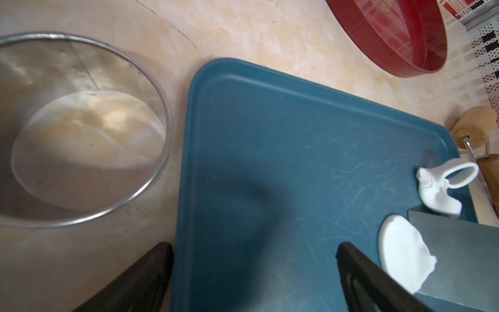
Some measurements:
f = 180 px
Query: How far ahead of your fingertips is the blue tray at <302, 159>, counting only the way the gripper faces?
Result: 6.3 cm.
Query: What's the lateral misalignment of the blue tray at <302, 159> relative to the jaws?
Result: 4.1 cm right.
